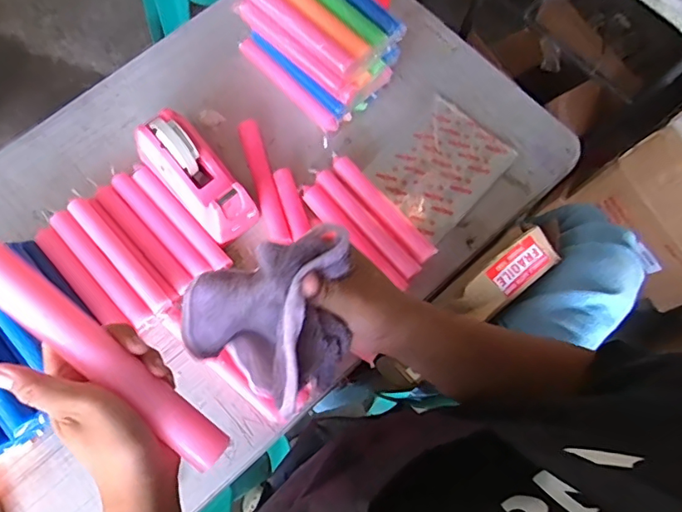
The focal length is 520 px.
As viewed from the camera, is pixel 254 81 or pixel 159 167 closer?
pixel 159 167

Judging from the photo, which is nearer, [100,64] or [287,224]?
[287,224]

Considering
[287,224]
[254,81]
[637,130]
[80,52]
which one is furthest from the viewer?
[80,52]

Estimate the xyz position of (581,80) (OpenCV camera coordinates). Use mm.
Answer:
(535, -391, 1299)

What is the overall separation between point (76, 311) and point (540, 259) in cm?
60.7

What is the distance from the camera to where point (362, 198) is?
74.8 centimetres

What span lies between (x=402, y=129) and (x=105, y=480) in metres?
0.669

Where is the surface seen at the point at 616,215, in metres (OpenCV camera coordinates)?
(0.623, -0.084, 1.287)

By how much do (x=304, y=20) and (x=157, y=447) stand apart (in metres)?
0.600

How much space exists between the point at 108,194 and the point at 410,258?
0.432 meters

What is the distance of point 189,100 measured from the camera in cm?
78.8

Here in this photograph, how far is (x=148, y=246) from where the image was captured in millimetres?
688

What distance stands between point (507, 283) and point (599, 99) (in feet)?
2.567

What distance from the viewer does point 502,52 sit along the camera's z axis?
1399mm

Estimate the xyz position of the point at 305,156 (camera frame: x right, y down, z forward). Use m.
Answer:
(-0.056, -0.143, 0.775)

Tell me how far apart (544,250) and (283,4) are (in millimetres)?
478

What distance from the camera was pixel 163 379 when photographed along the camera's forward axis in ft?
1.023

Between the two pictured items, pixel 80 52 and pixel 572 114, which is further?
pixel 80 52

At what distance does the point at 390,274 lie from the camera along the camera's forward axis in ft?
2.362

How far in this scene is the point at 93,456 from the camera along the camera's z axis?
27.4 centimetres

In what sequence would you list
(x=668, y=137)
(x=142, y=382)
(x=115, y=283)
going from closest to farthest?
1. (x=142, y=382)
2. (x=115, y=283)
3. (x=668, y=137)

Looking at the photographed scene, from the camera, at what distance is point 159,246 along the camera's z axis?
689 mm

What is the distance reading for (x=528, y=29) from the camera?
1306 mm
